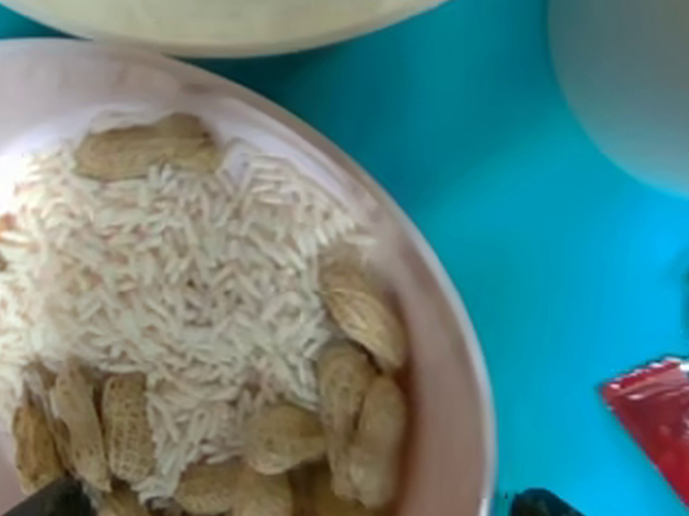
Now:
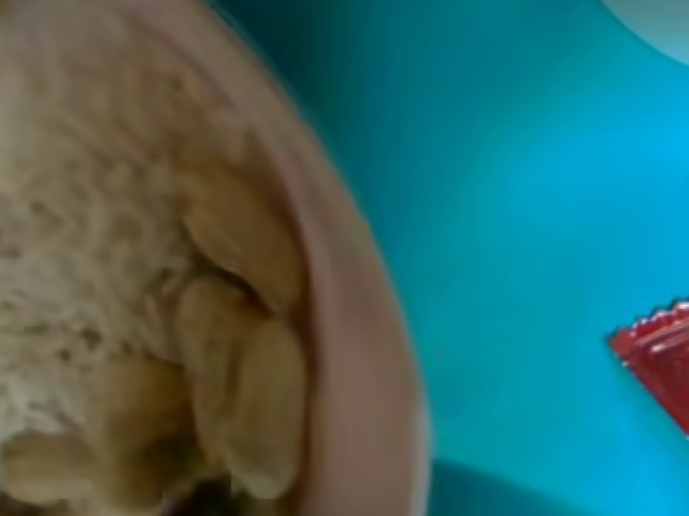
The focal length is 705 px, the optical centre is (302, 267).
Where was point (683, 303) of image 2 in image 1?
[655, 363]
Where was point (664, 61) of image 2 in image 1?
[639, 188]
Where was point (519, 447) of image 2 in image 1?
[527, 469]
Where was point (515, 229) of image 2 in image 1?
[528, 303]
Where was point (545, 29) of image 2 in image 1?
[553, 162]
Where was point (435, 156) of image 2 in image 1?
[470, 247]
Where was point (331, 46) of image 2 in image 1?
[399, 167]
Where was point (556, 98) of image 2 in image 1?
[560, 210]
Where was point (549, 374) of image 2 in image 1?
[551, 413]
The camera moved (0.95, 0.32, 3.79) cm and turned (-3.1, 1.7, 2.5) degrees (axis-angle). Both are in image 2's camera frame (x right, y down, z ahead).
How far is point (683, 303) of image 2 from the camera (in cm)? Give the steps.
Match in image 1: (655, 363)
Lens distortion: small
Without the rotation = (655, 363) rotated by (3.1, -1.7, -2.5) degrees = (630, 309)
Disparity in x = 630 - 683 = -53 px
Pixels from centre = 630 - 302 = 328 px
Depth = (focal length × move right - pixels from centre × move ahead) / disparity = (705 × 0.95 - 328 × 3.79) / (-53) = (669.75 - 1243.12) / (-53) = -573.37 / (-53) = 10.8 cm
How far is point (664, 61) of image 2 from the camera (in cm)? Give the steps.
Match in image 1: (639, 188)
Lens distortion: small
Without the rotation = (639, 188) rotated by (3.1, -1.7, -2.5) degrees = (612, 136)
Disparity in y = 136 - 61 = 75 px
Pixels from centre = 136 - 267 = -131 px
Depth = (focal length × move down - pixels from centre × move ahead) / disparity = (705 × 0.32 - (-131) × 3.79) / 75 = (225.6 - (-496.49)) / 75 = 722.09 / 75 = 9.6 cm
